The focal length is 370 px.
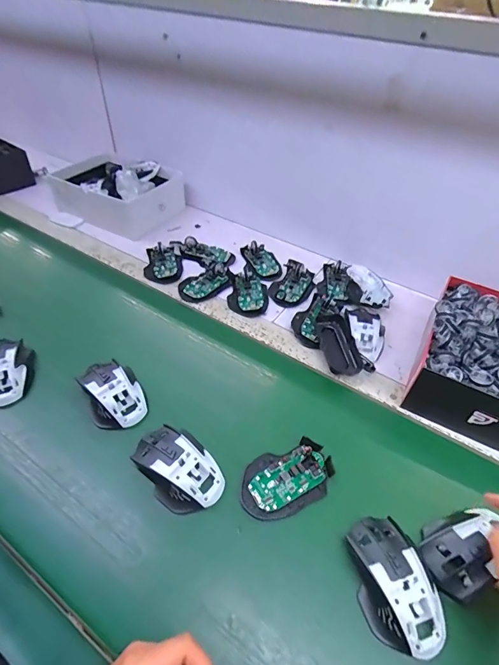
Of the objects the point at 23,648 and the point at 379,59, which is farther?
the point at 379,59

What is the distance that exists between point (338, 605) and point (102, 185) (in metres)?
0.86

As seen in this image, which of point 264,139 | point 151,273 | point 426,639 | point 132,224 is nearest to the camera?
point 426,639

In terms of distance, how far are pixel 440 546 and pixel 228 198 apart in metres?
0.86

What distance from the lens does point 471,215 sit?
949 millimetres

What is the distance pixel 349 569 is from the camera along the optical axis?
38.4 cm

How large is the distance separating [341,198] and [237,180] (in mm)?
299

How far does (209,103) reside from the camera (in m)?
0.81

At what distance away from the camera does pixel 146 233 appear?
33.06 inches

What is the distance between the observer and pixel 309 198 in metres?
1.04

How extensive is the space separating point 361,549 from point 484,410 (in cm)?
23.5

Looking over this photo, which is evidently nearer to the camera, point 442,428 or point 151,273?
point 442,428

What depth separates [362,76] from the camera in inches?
35.82

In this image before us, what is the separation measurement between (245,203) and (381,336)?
583mm

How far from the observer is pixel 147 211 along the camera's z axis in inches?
31.92

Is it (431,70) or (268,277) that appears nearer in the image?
(268,277)

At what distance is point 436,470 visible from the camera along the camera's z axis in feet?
1.86

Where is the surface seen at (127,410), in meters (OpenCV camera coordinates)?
(-0.161, 0.103, 0.492)

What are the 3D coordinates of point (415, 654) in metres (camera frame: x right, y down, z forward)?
(0.149, 0.289, 0.333)

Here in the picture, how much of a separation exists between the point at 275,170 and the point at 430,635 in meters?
0.96

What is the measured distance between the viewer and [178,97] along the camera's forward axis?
0.80 meters

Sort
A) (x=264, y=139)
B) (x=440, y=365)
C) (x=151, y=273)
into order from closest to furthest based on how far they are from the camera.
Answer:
1. (x=440, y=365)
2. (x=151, y=273)
3. (x=264, y=139)

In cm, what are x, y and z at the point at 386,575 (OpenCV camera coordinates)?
(13.0, 23.2, 35.4)
